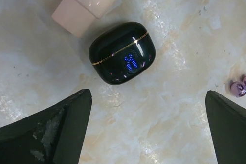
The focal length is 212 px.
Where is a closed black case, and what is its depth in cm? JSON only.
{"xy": [122, 53], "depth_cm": 16.7}
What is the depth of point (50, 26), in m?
0.16
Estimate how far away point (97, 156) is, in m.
0.21
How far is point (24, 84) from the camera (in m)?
0.17
